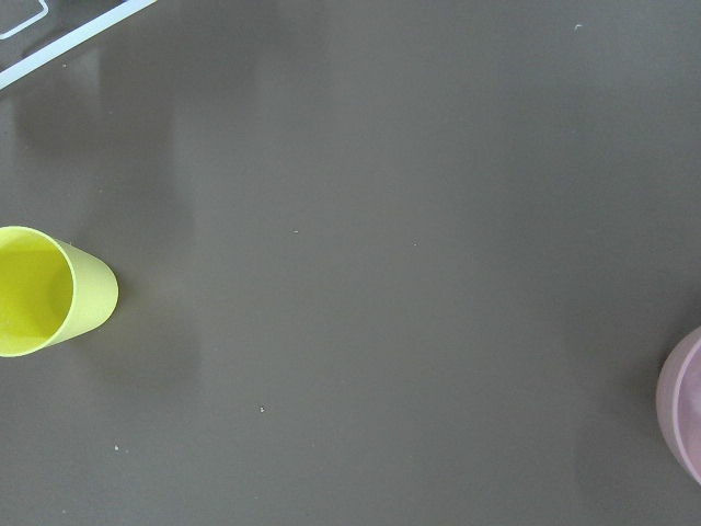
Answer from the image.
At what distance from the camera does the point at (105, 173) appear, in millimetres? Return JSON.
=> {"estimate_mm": 400}
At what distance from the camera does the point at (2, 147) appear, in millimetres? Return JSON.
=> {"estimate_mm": 400}
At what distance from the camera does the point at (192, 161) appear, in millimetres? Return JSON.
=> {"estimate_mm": 402}
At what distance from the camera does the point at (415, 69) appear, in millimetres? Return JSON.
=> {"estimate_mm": 415}
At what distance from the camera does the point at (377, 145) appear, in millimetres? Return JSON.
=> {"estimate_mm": 407}
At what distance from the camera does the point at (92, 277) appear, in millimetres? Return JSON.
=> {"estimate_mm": 329}
